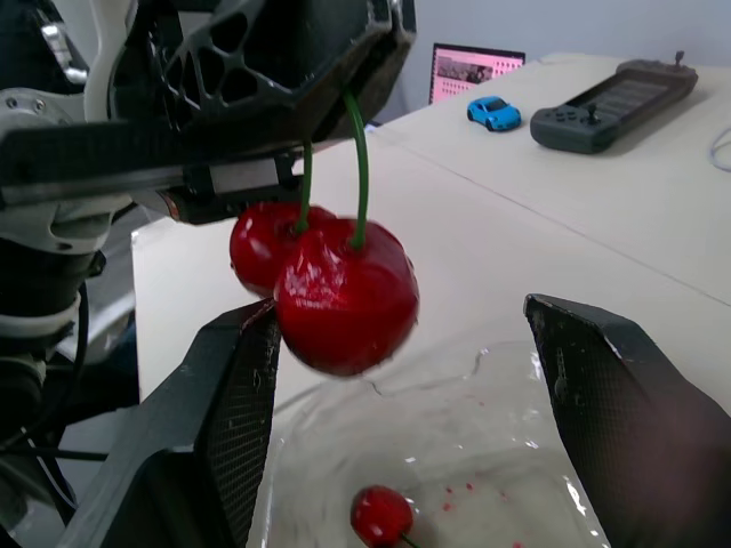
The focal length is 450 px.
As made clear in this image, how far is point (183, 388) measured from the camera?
6.3 centimetres

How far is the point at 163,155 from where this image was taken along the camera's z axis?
0.307ft

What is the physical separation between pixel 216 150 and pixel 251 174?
1.7cm

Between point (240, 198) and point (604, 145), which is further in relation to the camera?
point (604, 145)

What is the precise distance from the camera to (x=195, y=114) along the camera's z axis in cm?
8.3

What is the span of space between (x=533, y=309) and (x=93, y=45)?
0.431 ft

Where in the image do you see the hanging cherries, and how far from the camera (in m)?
(343,287), 0.084 m

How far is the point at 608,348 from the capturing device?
0.227 ft

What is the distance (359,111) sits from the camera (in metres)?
0.070

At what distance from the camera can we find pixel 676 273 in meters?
0.323

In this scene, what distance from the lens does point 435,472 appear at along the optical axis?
0.252 m

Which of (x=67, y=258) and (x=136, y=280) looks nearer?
(x=67, y=258)

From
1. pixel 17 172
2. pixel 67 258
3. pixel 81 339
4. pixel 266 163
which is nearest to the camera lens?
pixel 17 172

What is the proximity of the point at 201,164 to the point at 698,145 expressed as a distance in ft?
1.725

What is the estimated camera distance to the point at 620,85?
1.815ft

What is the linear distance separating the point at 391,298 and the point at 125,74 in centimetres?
9.2

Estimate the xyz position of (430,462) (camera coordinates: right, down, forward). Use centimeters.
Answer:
(3.7, 10.6, 25.6)

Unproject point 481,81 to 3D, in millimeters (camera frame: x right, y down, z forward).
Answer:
(248, -418, 957)
